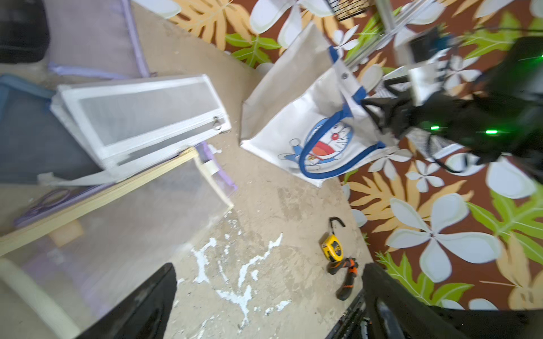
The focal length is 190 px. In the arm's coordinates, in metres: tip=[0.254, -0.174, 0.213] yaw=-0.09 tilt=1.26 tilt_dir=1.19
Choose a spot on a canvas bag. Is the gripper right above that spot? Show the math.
Canvas bag: pixel (308, 128)
Spot straight below the gripper: (147, 306)
Error right in the image ≈ 0.166 m
Error up in the image ≈ 0.291 m
Image right, in the arm's axes = (cos(yaw), sin(yaw)) = (cos(-0.09), sin(-0.09)) = (0.996, -0.090)
Image up, in the arm's axes = (-sin(yaw), cos(yaw)) = (0.090, 0.996)
Move = error right × image right + error up × image up = 0.166 × (0.996, -0.090) + 0.291 × (0.090, 0.996) = (0.192, 0.275) m
Goal = tip + move = (0.254, -0.174) + (0.192, 0.275) = (0.446, 0.101) m
Length of the move = √(0.192² + 0.275²) = 0.335 m
Lined up (within 0.02 m)? 0.335 ≥ 0.02, so no
